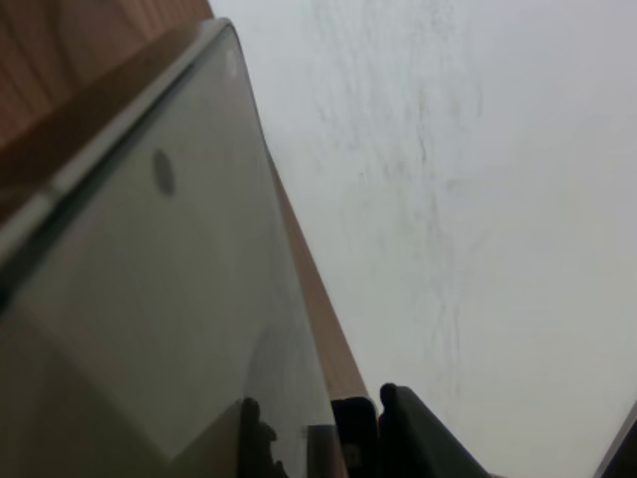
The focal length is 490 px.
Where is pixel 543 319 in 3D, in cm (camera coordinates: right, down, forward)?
(22.6, 8.1, 49.0)

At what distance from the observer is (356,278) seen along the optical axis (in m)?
0.55

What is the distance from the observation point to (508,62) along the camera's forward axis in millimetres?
297

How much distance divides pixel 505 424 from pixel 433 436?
0.77 metres

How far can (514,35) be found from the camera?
0.28 meters

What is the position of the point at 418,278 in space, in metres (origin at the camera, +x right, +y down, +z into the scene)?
(0.104, 0.041, 0.509)

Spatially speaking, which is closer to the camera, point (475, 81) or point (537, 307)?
point (475, 81)

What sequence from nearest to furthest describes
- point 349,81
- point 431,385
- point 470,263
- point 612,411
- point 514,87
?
point 514,87
point 349,81
point 470,263
point 612,411
point 431,385

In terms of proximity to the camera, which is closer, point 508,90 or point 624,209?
point 508,90

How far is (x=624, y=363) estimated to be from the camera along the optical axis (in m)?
0.50

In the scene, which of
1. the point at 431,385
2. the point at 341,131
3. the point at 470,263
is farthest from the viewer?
the point at 431,385

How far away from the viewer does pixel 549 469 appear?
0.83 m

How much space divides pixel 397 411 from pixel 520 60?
0.896 ft

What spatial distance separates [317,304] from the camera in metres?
0.58

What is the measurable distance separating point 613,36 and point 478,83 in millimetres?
77

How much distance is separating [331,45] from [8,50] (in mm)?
189

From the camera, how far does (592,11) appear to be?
261 millimetres

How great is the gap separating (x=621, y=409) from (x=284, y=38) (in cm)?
57.9

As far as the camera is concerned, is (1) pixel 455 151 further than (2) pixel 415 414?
Yes

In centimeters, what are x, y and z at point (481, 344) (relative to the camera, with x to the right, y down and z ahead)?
(19.2, 12.5, 57.4)

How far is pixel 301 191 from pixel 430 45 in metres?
0.19

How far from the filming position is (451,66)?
0.31 metres

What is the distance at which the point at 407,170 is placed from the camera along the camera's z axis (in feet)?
1.29
